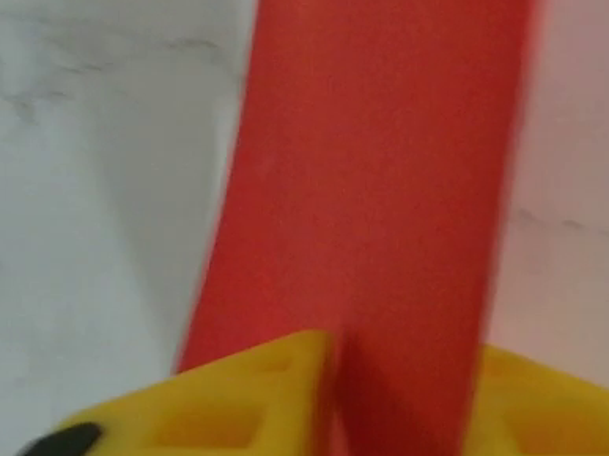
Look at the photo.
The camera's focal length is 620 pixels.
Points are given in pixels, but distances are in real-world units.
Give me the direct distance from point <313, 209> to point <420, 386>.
Just about 0.048 m.
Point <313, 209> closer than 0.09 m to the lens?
No.
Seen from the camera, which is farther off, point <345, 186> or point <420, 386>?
Point <345, 186> is further.
